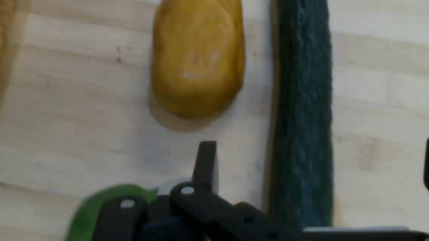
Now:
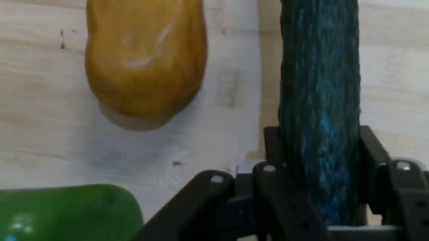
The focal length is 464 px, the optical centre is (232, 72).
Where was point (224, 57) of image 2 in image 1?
[255, 75]
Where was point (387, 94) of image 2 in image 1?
[385, 109]
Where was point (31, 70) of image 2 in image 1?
[91, 79]
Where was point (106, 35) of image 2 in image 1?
[172, 52]
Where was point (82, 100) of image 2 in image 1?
[135, 105]
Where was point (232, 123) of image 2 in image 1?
[262, 129]
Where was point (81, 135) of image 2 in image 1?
[135, 135]
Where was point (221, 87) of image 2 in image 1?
[252, 99]
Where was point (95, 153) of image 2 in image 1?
[147, 150]
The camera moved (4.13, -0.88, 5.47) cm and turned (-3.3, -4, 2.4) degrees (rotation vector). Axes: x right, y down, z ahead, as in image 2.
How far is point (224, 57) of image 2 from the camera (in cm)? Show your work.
Same point in image 1: (255, 75)
Lens distortion: small
Without the rotation = (255, 75) rotated by (3.3, 4, -2.4) degrees = (287, 47)
Shift in x = 287 - 224 = 63 px
Pixels from centre = 287 - 232 = 55 px
Depth = (focal length × move right - pixels from centre × move ahead) / shift = (464 × 4.13 - 55 × 5.47) / 63 = (1916.32 - 300.85) / 63 = 1615.47 / 63 = 25.6 cm
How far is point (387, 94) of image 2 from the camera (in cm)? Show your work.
Same point in image 1: (385, 109)
Lens distortion: small
Without the rotation = (385, 109) rotated by (3.3, 4, -2.4) degrees = (422, 76)
Shift in x = 422 - 387 = 35 px
Pixels from centre = 422 - 232 = 190 px
Depth = (focal length × move right - pixels from centre × move ahead) / shift = (464 × 4.13 - 190 × 5.47) / 35 = (1916.32 - 1039.3) / 35 = 877.02 / 35 = 25.1 cm
